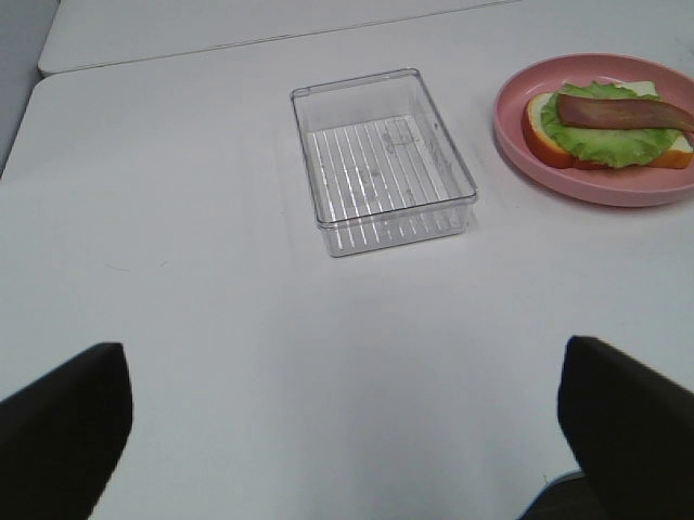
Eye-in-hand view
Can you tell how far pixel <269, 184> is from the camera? Approximately 20.7in.
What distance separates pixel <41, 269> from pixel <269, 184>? Approximately 8.4in.
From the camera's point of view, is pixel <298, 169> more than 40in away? No.
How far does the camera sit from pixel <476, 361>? Approximately 15.3in.
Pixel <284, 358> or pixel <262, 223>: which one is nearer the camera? Pixel <284, 358>.
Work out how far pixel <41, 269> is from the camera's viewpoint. Approximately 18.7in.
